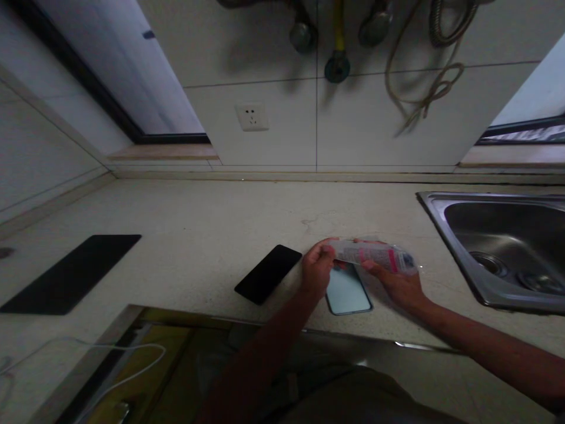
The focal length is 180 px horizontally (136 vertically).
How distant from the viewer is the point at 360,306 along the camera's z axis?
0.323 m

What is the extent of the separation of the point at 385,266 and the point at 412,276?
0.130 feet

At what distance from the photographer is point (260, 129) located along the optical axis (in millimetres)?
577

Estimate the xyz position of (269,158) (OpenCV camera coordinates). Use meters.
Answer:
(-0.042, -0.252, 0.662)

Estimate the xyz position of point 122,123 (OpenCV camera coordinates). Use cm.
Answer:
(-68.7, -50.9, 85.7)

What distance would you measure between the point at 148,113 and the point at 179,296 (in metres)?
1.025

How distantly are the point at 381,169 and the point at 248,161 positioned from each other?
473mm

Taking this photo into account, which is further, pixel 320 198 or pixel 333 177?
pixel 333 177

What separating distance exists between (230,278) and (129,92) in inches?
42.97

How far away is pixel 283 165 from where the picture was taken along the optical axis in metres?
0.674

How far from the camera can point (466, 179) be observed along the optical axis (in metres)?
0.561

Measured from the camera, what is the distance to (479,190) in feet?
1.863

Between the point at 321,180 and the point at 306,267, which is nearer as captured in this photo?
the point at 306,267

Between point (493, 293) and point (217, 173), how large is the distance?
0.896 meters

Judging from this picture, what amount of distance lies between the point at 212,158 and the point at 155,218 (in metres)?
0.350

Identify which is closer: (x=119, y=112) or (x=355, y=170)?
(x=355, y=170)

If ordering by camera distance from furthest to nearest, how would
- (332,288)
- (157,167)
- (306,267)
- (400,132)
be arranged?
(157,167)
(400,132)
(332,288)
(306,267)

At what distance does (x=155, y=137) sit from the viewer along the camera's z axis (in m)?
0.908

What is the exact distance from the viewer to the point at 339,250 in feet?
1.031

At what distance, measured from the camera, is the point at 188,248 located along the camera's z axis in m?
0.507

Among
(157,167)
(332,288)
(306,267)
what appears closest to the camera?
(306,267)

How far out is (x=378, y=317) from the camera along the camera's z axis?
1.016ft

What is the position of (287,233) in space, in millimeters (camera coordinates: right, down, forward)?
(17, 79, 494)
